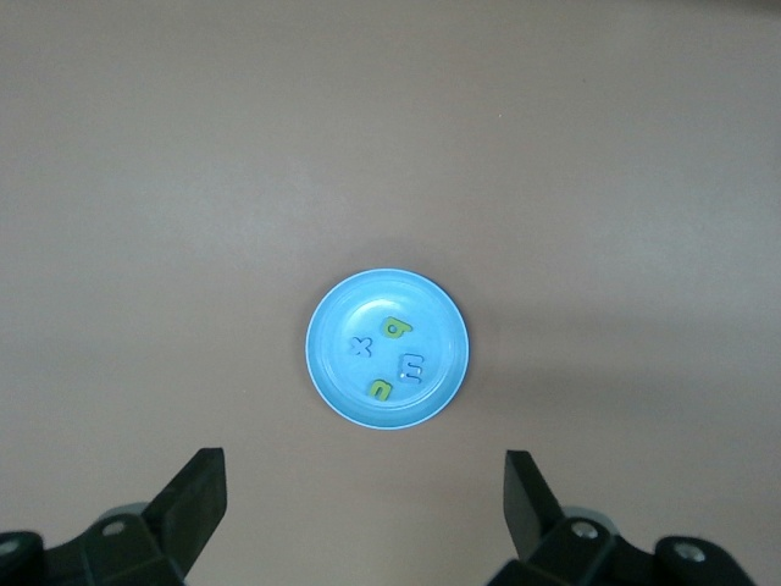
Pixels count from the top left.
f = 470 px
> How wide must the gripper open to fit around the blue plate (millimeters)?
198
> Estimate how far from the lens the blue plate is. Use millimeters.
597
